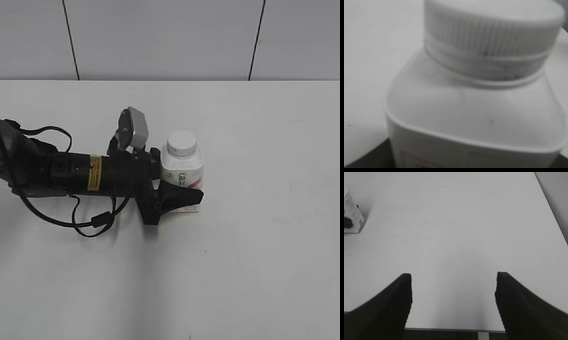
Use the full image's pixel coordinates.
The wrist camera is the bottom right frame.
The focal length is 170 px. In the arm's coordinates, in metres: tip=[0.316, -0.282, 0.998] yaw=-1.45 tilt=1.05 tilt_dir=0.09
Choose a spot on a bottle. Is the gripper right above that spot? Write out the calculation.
Bottle: at (351, 214)
Where the gripper would land: (446, 339)
Gap right in the image ≈ -0.223 m
Gap up in the image ≈ 0.252 m
Image right, in the arm's axes = (cos(yaw), sin(yaw)) = (cos(-1.45), sin(-1.45)) = (0.121, -0.993)
Image up, in the arm's axes = (-sin(yaw), cos(yaw)) = (0.993, 0.121)
Move = gap right × image right + gap up × image up = -0.223 × (0.121, -0.993) + 0.252 × (0.993, 0.121) = (0.223, 0.252) m
Goal = tip + move = (0.316, -0.282) + (0.223, 0.252) = (0.539, -0.030) m
Length of the move = √(0.223² + 0.252²) = 0.337 m
Lined up (within 0.02 m)? 0.337 ≥ 0.02, so no
